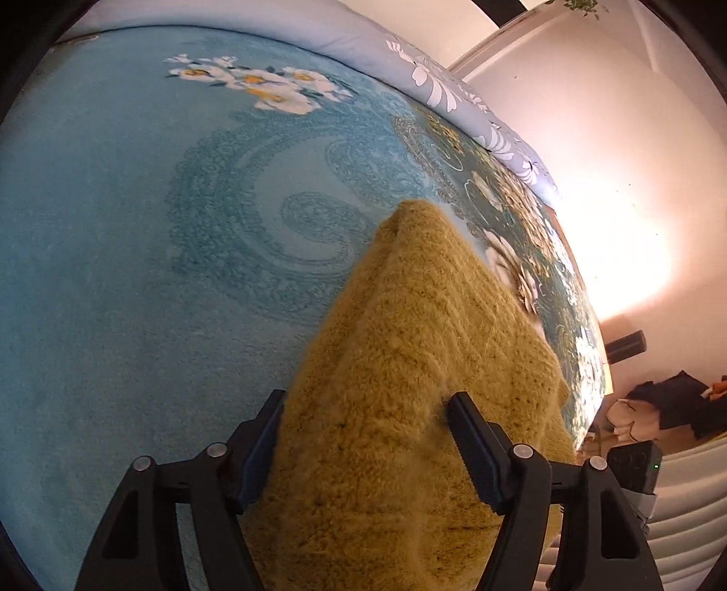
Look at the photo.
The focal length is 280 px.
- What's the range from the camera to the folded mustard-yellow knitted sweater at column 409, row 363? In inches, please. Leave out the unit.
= 4.0
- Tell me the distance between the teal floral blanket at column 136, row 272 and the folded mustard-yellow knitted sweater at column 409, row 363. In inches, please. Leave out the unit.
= 5.1
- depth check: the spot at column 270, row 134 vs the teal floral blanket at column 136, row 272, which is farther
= spot at column 270, row 134
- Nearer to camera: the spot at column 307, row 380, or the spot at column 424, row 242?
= spot at column 307, row 380
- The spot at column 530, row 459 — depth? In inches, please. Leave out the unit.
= 2.6
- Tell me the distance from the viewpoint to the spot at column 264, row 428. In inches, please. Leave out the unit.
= 3.3
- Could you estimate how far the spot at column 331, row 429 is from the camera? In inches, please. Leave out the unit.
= 3.3
